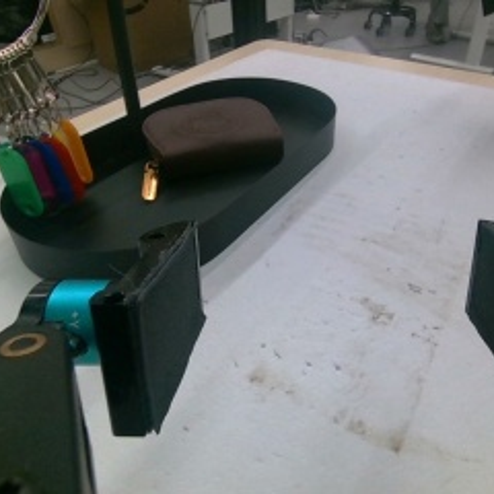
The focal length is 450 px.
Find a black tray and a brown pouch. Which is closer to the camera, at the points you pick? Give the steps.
Black tray: at (58, 252), depth ≈ 23.9 cm
Brown pouch: at (213, 136), depth ≈ 35.3 cm
Compare the depths: 23.9 < 35.3
Answer: black tray
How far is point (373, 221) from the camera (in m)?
0.314
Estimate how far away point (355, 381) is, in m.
0.212
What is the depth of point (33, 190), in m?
0.279
